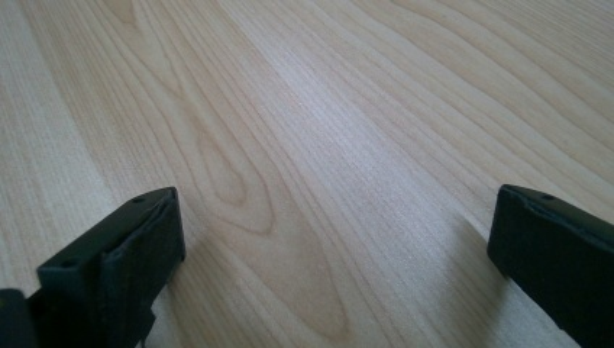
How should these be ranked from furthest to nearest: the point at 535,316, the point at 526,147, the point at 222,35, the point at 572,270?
the point at 222,35
the point at 526,147
the point at 535,316
the point at 572,270

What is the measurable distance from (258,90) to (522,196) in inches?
3.72

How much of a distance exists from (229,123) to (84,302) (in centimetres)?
8.0

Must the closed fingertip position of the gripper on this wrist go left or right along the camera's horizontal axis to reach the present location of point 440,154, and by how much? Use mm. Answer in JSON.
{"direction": "right", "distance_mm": 39}

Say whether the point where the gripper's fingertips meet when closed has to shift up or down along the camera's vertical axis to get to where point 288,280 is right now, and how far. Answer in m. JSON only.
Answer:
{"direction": "down", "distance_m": 0.025}

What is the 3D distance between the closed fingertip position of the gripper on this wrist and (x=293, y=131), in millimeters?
26

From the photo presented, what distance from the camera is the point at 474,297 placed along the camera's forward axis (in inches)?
3.52

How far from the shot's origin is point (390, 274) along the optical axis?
0.304 ft

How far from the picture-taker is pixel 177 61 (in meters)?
0.13

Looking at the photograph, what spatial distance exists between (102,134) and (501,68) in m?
0.16

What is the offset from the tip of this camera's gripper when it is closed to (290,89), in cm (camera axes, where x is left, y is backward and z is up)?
(1.5, -1.2, 4.0)

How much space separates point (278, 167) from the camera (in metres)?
0.11

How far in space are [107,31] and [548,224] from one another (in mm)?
176

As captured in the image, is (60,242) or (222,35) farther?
(222,35)

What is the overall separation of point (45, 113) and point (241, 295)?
0.341ft

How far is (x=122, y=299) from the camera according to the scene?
54 millimetres

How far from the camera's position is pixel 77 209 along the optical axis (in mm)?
102

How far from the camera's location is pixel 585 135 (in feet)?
0.38

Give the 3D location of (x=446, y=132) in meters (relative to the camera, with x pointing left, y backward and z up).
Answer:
(-0.052, -0.115, 0.015)

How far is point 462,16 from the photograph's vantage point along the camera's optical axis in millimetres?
145

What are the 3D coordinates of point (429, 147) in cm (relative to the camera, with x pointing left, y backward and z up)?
(-4.4, -11.3, 1.0)

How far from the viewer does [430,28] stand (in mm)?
141

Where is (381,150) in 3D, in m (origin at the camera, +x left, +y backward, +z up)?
(-0.027, -0.112, 0.008)

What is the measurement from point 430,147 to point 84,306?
10.6cm

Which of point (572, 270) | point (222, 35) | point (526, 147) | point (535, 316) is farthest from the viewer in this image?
point (222, 35)

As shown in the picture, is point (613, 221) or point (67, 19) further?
point (67, 19)

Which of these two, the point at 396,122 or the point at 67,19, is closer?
the point at 396,122
